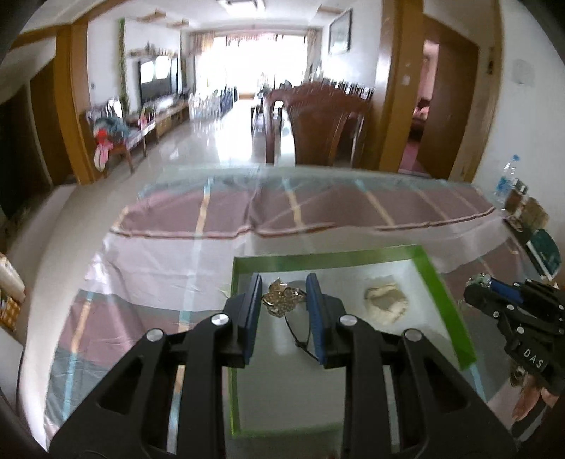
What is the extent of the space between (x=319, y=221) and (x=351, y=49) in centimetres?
355.5

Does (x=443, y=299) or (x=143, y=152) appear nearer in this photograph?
(x=443, y=299)

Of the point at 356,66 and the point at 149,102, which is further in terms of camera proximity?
the point at 149,102

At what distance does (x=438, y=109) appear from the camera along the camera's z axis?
2174 millimetres

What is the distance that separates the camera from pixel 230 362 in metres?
0.063

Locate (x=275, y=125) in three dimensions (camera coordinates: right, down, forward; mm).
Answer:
(-29, -406, 832)

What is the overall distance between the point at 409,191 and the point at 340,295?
0.440m

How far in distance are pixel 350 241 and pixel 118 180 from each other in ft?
9.293

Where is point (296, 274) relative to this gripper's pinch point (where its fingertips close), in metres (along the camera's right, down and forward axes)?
(0.019, 0.033, 0.158)

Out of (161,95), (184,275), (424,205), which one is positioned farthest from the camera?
(161,95)

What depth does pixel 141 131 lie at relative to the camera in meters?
2.391

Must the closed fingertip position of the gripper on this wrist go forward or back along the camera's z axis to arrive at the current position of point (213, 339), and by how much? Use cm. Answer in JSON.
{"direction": "back", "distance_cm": 6.7}

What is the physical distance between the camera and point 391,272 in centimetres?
30.5

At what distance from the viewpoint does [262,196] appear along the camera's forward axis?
0.486m

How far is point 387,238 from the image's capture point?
40.0cm

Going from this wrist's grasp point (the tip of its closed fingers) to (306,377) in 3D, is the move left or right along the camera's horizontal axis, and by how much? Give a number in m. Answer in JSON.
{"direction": "right", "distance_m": 0.027}

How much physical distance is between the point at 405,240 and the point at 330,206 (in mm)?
180

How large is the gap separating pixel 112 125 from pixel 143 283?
283.6 cm

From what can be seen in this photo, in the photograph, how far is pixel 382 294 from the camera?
0.271 meters

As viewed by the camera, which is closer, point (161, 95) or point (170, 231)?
point (170, 231)

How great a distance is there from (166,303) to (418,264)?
388 millimetres

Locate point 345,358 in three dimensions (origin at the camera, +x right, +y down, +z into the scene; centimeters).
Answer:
(2.2, 4.7, 6.3)

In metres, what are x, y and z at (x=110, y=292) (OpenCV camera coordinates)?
(-0.285, 0.113, 0.261)

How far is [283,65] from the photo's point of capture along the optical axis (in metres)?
4.474

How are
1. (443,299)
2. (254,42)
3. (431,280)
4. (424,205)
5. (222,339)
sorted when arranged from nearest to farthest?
(222,339)
(443,299)
(431,280)
(424,205)
(254,42)

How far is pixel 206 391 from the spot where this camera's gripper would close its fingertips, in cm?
9.2

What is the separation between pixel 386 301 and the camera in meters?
0.259
